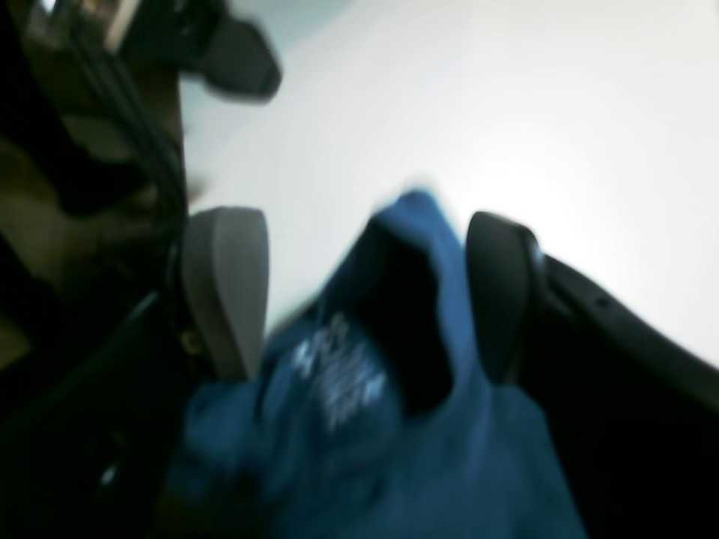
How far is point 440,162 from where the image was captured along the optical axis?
0.315m

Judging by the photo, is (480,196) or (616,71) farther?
(616,71)

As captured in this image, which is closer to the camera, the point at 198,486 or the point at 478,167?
the point at 198,486

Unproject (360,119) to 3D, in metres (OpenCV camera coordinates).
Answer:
(0.001, -0.119, 0.327)

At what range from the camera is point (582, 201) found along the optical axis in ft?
1.023

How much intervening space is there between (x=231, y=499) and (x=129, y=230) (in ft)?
3.987

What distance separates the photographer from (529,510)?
0.208 metres

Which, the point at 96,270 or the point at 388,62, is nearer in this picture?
the point at 388,62

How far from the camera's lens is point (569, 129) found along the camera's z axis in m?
0.345

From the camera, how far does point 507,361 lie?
86mm

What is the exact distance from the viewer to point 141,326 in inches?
2.84

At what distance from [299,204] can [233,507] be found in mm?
182

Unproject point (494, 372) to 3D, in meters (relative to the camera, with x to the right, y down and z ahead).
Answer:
(0.030, 0.023, 0.092)

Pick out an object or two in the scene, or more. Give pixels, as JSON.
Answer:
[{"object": "navy t-shirt", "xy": [410, 418]}]

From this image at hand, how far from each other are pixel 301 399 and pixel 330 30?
322 millimetres

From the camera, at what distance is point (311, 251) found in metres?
0.270

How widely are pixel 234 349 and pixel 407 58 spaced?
352 mm

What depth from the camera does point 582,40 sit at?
40.2 cm
